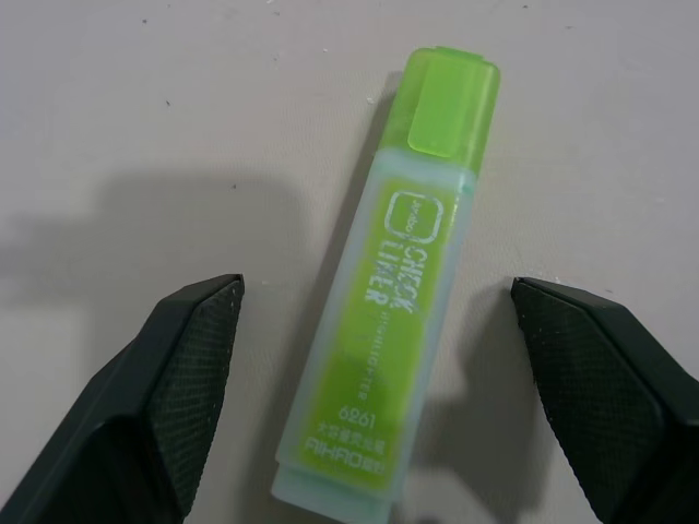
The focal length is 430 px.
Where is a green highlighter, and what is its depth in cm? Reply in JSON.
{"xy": [343, 455], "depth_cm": 7.7}
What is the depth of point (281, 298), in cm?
10.4
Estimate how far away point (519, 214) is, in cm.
11.2
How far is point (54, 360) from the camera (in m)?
0.101
